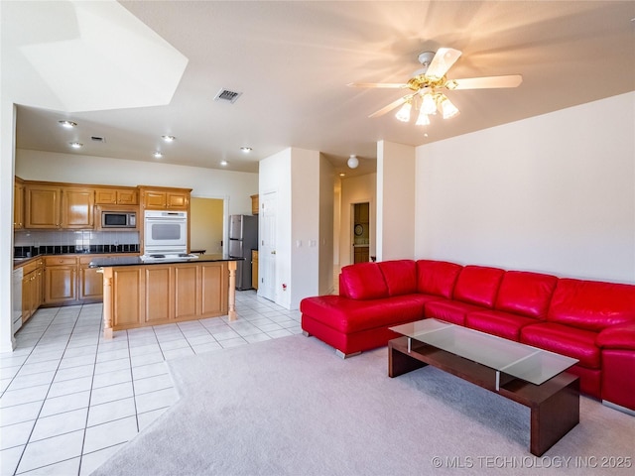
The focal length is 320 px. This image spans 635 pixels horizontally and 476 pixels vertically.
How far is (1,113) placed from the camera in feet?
10.9

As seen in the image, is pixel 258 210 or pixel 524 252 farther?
pixel 258 210

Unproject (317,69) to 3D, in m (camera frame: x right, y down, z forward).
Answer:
(0.00, -1.37, 2.59)

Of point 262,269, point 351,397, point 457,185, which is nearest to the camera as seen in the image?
point 351,397

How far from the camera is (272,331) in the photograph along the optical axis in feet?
13.5

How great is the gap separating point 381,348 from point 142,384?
2.33m

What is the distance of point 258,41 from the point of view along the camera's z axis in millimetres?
2219

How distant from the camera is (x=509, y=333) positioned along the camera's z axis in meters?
2.96

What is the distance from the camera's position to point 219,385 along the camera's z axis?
8.80ft

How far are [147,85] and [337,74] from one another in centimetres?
198

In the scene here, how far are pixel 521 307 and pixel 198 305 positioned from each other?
402 centimetres

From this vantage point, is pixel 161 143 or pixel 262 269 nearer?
pixel 161 143

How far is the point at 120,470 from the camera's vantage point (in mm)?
1724

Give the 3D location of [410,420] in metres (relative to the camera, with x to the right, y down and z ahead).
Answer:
(0.64, 1.27, 2.22)

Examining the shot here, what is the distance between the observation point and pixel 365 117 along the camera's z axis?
12.1 feet

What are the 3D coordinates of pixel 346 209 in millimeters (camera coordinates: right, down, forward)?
(797, -770, 8688)

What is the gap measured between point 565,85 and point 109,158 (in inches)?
270

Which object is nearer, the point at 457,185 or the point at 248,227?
the point at 457,185

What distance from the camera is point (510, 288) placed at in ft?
11.6

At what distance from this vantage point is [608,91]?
10.0ft

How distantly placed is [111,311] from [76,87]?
8.35 ft

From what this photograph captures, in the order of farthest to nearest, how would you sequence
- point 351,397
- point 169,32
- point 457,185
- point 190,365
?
point 457,185, point 190,365, point 351,397, point 169,32

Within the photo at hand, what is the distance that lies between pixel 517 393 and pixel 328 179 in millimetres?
4692
